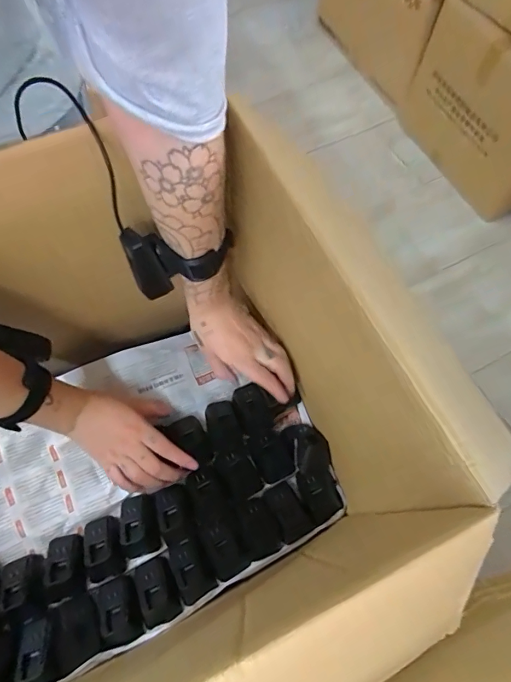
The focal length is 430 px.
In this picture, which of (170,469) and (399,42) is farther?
(399,42)

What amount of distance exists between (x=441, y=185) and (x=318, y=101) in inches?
25.74

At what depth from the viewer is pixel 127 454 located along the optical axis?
1.626 ft

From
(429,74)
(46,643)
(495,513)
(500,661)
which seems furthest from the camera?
(429,74)

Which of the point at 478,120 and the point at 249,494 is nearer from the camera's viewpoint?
the point at 249,494

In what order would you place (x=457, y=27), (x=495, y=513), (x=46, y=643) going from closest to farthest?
(x=495, y=513)
(x=46, y=643)
(x=457, y=27)

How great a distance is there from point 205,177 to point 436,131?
1.306 meters

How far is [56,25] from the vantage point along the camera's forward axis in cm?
44.0

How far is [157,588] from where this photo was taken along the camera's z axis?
49.3 cm

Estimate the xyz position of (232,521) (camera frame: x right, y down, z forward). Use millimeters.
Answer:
(-28, 220, 528)

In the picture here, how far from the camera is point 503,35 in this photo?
1.058 m

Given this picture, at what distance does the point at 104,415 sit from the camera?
496mm

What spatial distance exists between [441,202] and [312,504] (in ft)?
3.846

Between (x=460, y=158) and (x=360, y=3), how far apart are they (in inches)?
26.48

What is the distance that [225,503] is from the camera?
536mm

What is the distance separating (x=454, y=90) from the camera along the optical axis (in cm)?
124.3

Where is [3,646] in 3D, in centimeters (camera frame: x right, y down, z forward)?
(-26.6, 32.3, 45.7)

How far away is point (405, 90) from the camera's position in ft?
4.678

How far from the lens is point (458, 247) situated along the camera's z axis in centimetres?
134.1

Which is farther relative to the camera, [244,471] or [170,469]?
[244,471]

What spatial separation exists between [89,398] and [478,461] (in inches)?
15.85

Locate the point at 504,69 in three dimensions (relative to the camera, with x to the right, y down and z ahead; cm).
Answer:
(62.2, -67.8, 108.0)

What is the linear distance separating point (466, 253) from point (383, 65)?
714 millimetres
